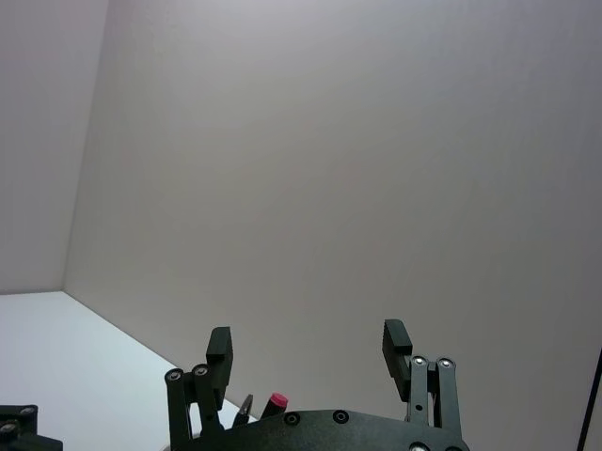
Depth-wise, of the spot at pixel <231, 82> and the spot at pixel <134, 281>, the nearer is the spot at pixel <231, 82>.
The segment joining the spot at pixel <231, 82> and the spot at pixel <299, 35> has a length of 134 mm.
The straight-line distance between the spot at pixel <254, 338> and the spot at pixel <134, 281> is 304 mm.
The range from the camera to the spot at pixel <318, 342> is 470 mm.
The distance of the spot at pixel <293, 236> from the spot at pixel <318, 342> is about 142 mm.
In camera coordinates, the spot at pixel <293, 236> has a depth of 505 mm.
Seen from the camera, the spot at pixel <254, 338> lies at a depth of 530 mm.
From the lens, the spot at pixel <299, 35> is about 522 mm away.
